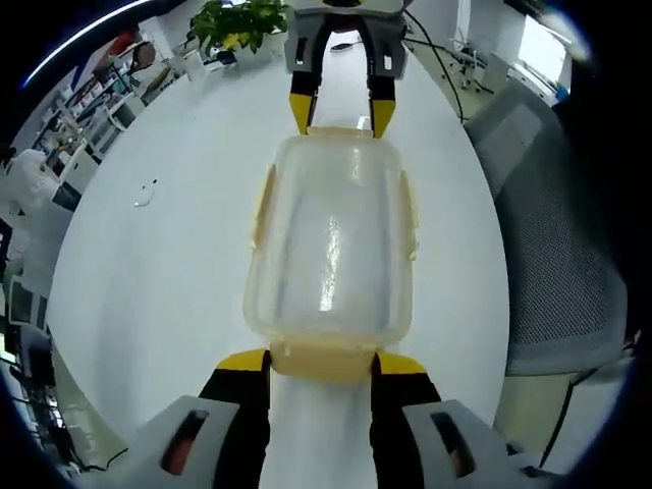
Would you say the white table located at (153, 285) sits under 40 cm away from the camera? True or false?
True.
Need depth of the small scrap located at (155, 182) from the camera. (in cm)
31.1 cm.
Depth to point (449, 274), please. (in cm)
20.7 cm.
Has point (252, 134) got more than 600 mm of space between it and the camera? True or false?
False.
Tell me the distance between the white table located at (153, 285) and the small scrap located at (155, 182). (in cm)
21.9 cm.
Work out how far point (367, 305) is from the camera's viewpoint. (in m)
0.185 m.
